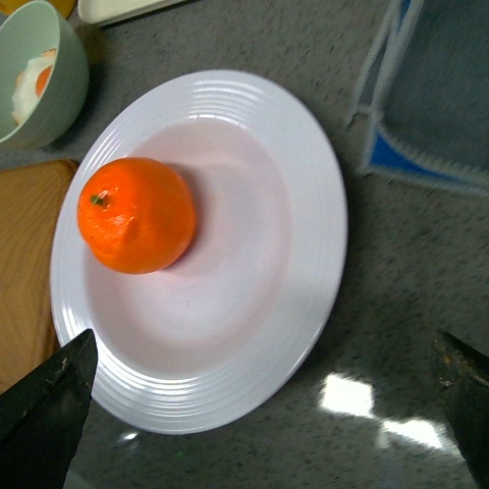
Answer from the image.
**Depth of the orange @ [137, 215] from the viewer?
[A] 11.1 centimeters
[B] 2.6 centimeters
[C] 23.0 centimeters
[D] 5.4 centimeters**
C

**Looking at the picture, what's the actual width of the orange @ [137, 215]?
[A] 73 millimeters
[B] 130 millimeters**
A

